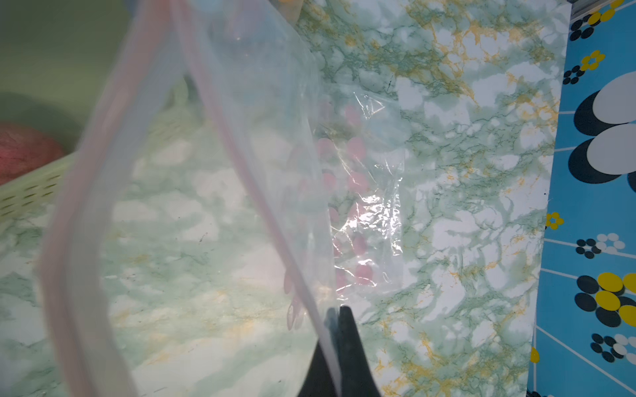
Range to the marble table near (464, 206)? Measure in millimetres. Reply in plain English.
The camera sees the marble table near (464, 206) at a depth of 356 millimetres.
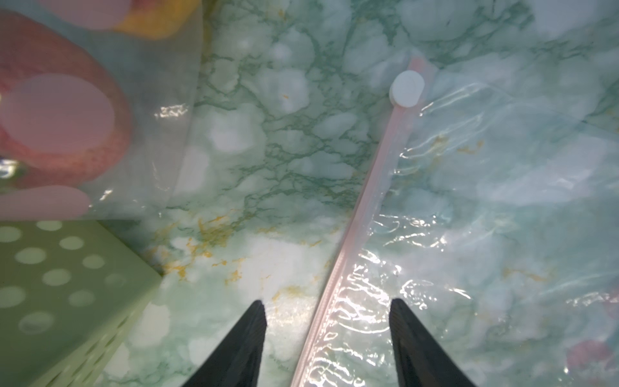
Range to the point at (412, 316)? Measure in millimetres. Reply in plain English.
The camera sees the point at (412, 316) at a depth of 82 millimetres.
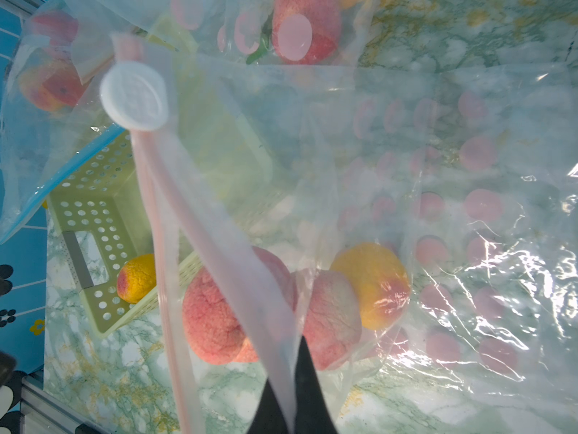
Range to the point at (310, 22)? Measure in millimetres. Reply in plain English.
The camera sees the point at (310, 22) at a depth of 175 millimetres.
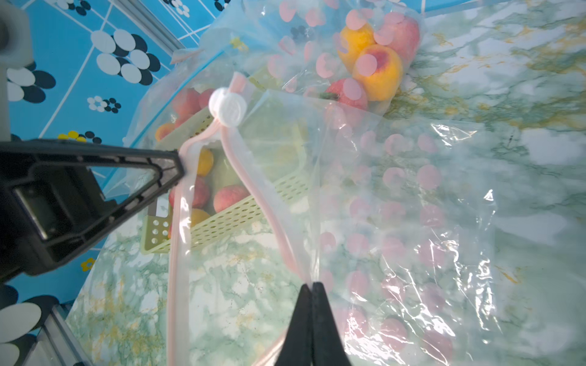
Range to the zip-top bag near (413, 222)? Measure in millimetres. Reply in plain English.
The camera sees the zip-top bag near (413, 222) at a depth of 253 millimetres.
